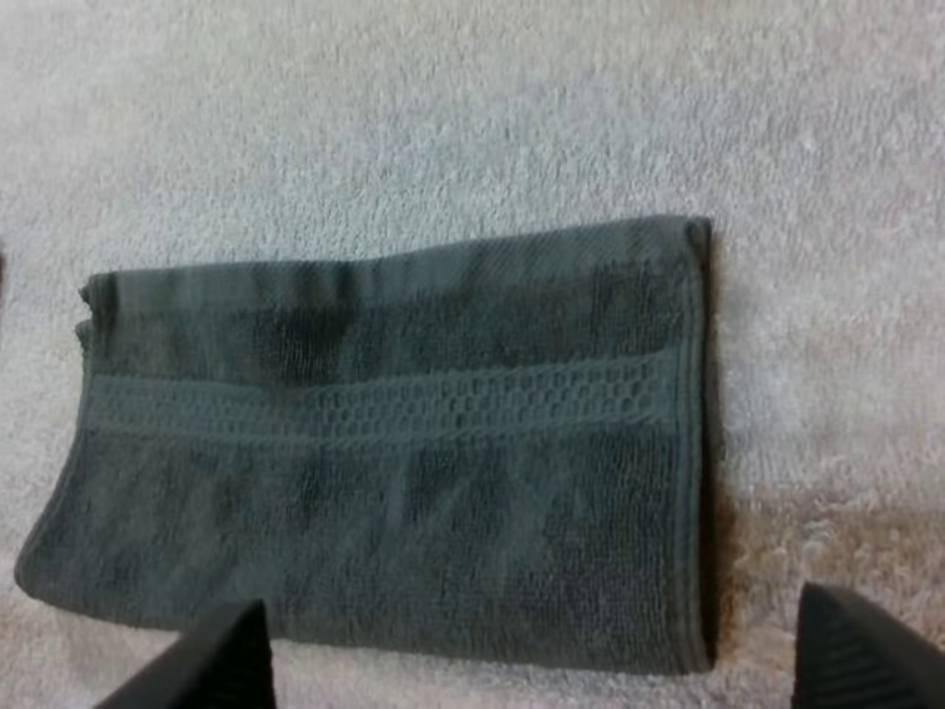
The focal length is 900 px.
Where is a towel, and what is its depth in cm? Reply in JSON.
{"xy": [400, 445], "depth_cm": 33.7}
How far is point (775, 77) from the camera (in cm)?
28.8
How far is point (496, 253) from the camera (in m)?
0.331
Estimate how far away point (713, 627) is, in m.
0.271
